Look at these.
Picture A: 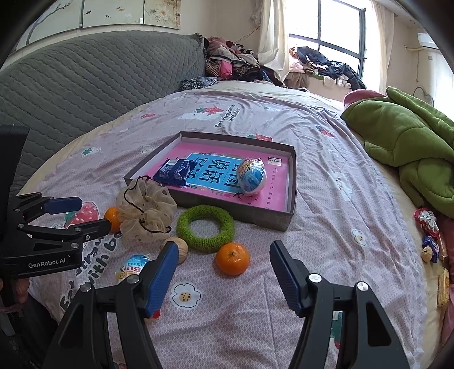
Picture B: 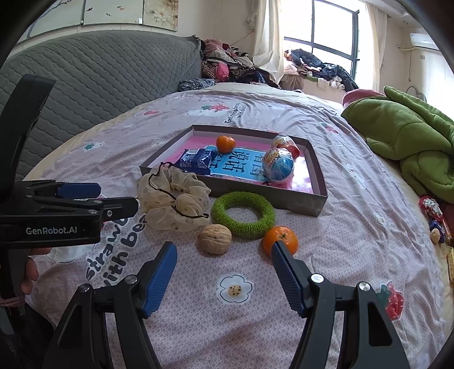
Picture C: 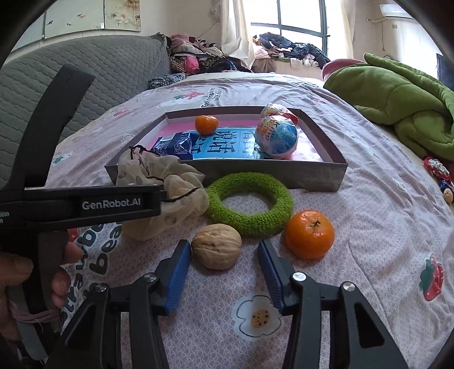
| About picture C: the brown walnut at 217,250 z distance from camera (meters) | 0.106 |
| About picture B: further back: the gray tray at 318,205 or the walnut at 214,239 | gray tray |
